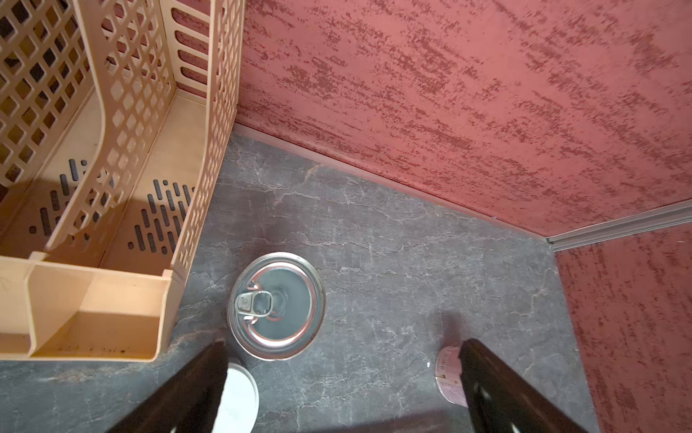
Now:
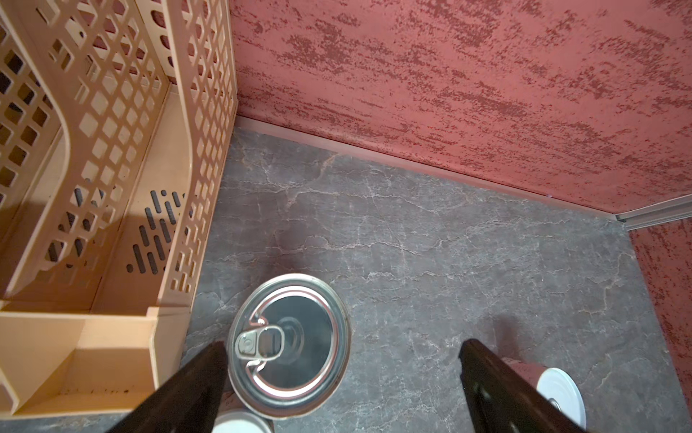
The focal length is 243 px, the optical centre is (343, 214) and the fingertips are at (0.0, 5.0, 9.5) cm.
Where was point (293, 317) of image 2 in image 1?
[281, 286]
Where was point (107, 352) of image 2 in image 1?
[118, 310]
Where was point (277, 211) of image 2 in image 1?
[265, 208]
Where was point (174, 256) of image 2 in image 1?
[185, 231]
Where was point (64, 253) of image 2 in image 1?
[85, 223]
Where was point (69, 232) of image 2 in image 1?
[91, 206]
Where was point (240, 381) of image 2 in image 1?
[238, 331]
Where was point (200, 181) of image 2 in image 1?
[206, 175]
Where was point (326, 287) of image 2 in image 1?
[309, 265]
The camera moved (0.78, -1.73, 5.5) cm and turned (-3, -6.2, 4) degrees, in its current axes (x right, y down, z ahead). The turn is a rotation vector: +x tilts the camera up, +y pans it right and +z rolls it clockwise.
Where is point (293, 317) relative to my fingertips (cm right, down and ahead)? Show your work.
Match in image 1: (281, 286)
Lens distortion: small
Corrected for the turn = (281, 286) rotated by (3, 6.2, -4) degrees = (314, 274)
Parallax in y = 274 - 317 = -43 px
Pixels from centre = 274 - 214 = 60 px
Depth = (focal length × move down - pixels from centre × move ahead) / parallax = (243 × (-1.73) - 60 × 5.5) / (-43) = (-420.39 - 330) / (-43) = -750.39 / (-43) = 17.5 cm
Right of the camera ≈ -3.6 cm
Down from the camera ≈ 6.9 cm
Offset = (right, down, depth) - fingertips = (-3.6, 6.9, 17.5) - (0.0, 5.0, 9.5) = (-3.6, 1.9, 8.0) cm
Between the fingers? no
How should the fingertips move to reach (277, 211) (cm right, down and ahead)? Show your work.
Match in image 1: (265, 208)
Lens distortion: small
Corrected for the turn = (265, 208) rotated by (3, 6.2, -4) degrees = (292, 200)
Parallax in x = 292 - 277 = 15 px
Pixels from centre = 292 - 343 = -51 px
Depth = (focal length × move right - pixels from centre × move ahead) / parallax = (243 × 0.78 - (-51) × 5.5) / 15 = (189.54 - (-280.5)) / 15 = 470.04 / 15 = 31.3 cm
Right of the camera = (x - centre x) × depth / focal length = (277 - 343) × 31.3 / 243 = -8.5 cm
Down from the camera = (y - centre y) × depth / focal length = (211 - 214) × 31.3 / 243 = -0.4 cm
Offset = (right, down, depth) - fingertips = (-8.5, -0.4, 31.3) - (0.0, 5.0, 9.5) = (-8.5, -5.4, 21.8) cm
Between the fingers? no
